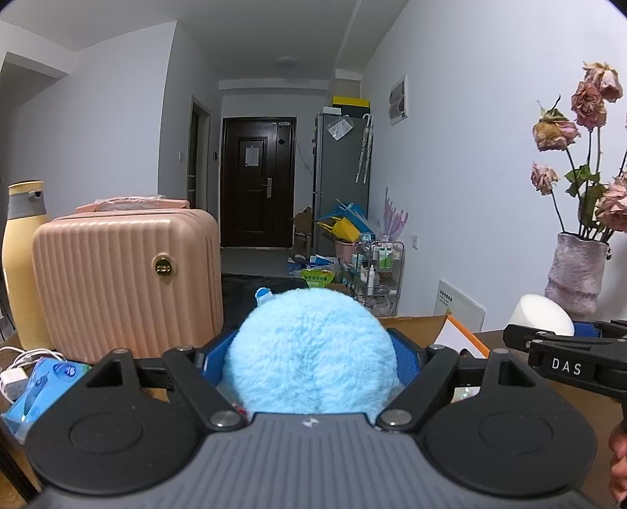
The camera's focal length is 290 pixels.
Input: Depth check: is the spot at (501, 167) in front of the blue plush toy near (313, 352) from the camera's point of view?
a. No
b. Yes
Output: a
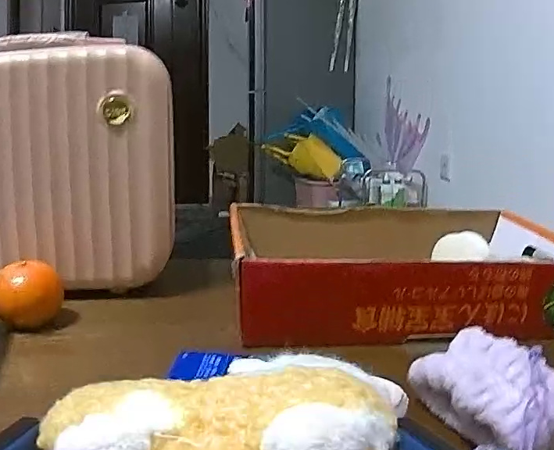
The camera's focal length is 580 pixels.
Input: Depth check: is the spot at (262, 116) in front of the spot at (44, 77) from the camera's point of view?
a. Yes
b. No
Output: b
